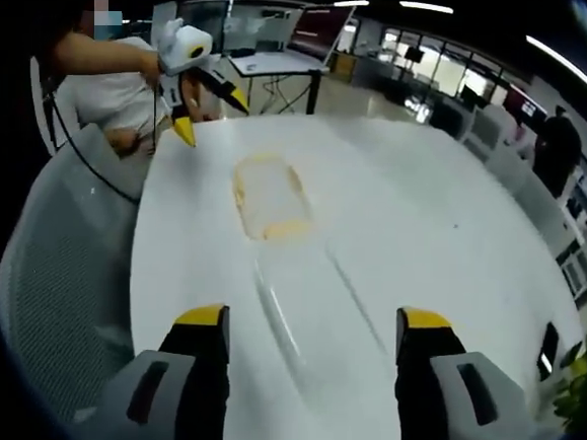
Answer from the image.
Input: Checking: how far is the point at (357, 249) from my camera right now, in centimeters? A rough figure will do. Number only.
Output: 30
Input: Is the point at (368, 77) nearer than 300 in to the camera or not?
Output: Yes
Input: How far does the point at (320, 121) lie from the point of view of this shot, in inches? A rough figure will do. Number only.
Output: 23
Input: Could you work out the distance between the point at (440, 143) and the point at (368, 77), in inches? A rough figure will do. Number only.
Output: 169
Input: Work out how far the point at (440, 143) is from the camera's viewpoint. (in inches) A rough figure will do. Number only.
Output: 27
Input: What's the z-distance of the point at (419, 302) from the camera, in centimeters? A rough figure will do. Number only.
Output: 25
